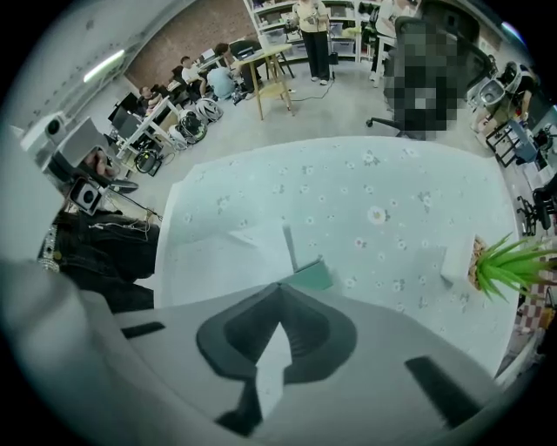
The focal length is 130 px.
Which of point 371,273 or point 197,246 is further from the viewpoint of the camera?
point 197,246

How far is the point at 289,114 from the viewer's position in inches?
51.74

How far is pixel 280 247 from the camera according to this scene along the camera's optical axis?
5.83 inches

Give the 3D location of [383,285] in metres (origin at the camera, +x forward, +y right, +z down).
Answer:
(0.108, 0.109, 0.070)

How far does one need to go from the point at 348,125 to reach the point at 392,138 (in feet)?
4.410

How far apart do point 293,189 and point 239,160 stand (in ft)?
0.379

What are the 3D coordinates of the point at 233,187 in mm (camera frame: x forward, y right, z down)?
(193, -72, -48)

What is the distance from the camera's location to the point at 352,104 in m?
1.152

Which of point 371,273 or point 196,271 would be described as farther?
point 196,271

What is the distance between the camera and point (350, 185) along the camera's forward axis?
0.147 metres

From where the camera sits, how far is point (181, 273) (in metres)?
0.175

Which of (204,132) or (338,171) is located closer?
(338,171)

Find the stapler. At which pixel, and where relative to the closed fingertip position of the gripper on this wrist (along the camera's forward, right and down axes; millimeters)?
[311, 276], offset (-2, 33, -4)

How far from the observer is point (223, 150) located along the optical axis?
140.1 centimetres

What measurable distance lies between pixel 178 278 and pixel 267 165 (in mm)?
234

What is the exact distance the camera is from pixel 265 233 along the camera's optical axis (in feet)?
0.516

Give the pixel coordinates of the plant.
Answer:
(515, 262)

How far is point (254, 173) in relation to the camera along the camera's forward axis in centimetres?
19.0

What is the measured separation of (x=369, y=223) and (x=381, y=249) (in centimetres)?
3.2
